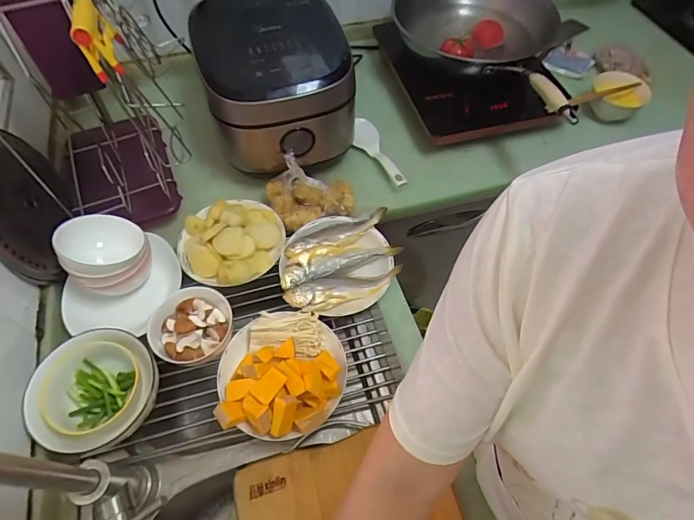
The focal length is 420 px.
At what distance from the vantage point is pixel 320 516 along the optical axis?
1.749ft

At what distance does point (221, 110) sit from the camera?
654mm

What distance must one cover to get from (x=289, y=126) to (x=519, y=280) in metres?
0.538

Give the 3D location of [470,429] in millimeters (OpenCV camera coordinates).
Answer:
(87, 120, 296)

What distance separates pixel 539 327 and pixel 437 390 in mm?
95

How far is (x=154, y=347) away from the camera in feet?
1.960

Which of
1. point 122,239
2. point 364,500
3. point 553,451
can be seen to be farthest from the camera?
point 122,239

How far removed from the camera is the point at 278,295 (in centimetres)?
69.2

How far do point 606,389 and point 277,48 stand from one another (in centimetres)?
67.7

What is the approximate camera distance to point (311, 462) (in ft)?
1.844

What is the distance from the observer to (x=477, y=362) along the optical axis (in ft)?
0.903

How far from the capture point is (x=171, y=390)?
1.976 feet

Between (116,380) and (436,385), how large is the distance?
0.469 metres

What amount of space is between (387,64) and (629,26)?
74.3 centimetres

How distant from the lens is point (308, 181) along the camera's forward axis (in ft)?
2.285

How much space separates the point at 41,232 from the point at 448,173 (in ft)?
2.374

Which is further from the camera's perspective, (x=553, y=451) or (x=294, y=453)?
(x=294, y=453)

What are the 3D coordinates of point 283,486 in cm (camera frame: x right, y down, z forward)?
(-8.4, 30.0, 55.4)

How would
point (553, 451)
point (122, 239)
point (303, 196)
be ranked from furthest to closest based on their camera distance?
point (303, 196) → point (122, 239) → point (553, 451)

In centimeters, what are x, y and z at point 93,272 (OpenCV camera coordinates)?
(-35.3, 1.8, 58.2)

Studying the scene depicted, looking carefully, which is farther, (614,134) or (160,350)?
(614,134)

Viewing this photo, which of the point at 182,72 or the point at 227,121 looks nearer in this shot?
the point at 227,121

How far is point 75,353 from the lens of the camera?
55.0 centimetres
